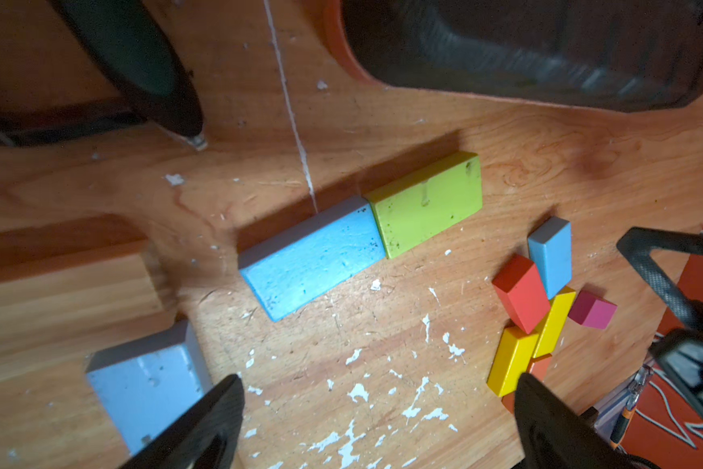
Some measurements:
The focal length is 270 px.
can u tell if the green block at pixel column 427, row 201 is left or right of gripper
right
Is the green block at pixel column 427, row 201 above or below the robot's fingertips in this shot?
above
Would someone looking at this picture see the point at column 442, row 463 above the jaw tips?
no
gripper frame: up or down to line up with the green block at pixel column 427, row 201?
up
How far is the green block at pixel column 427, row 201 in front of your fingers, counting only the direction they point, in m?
0.06 metres
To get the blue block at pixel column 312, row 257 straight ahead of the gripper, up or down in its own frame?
up
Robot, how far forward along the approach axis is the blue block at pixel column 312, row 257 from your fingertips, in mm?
35 millimetres
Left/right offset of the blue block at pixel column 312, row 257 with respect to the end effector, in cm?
3 centimetres to the left
